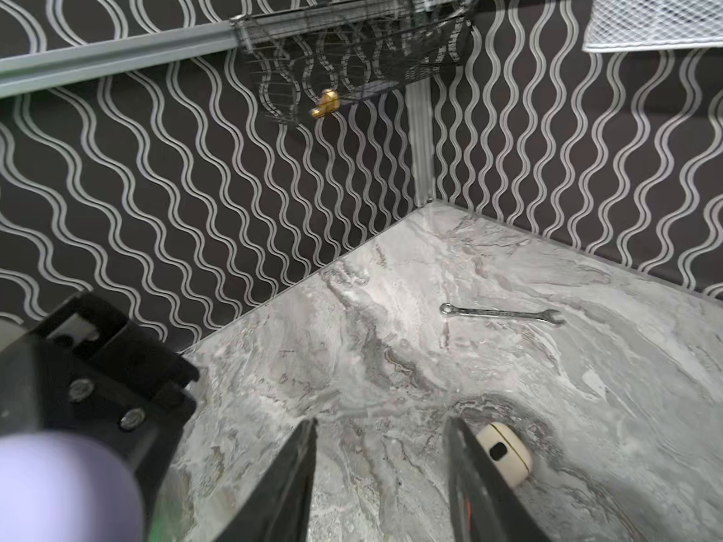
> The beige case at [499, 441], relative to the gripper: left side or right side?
right
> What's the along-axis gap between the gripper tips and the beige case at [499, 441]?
0.141 m
